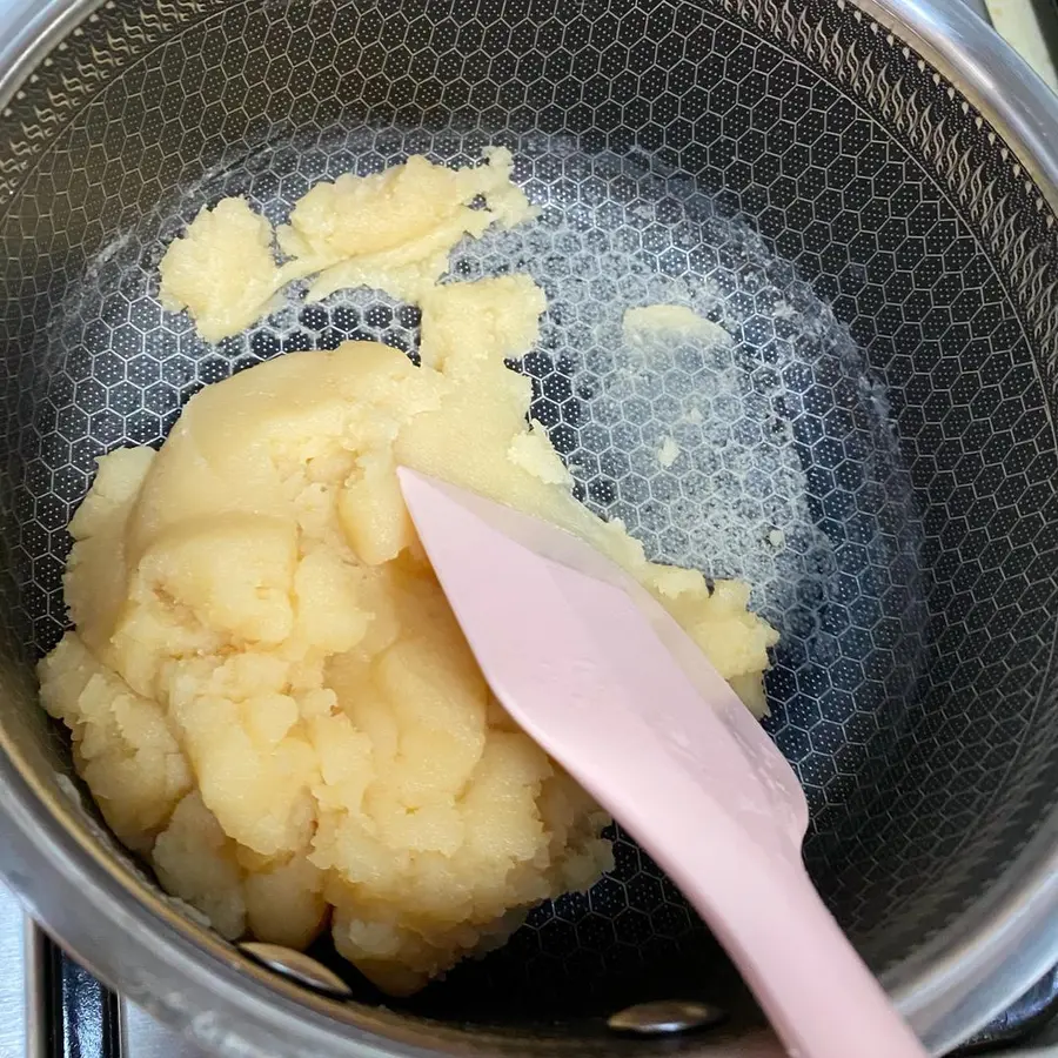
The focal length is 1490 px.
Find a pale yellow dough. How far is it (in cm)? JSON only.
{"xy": [340, 645], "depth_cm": 26.7}
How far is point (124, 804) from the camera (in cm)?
25.8
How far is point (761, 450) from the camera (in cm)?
32.2
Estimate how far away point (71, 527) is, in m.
0.292
